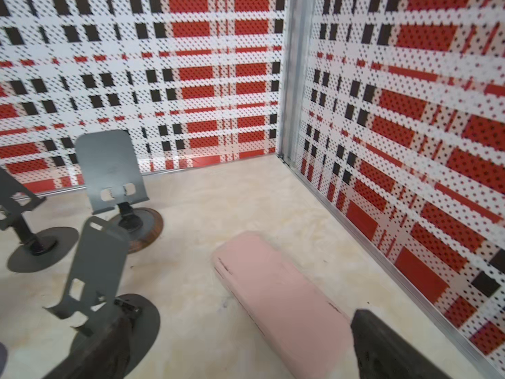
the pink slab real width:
7 centimetres
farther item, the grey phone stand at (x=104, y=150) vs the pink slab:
The grey phone stand
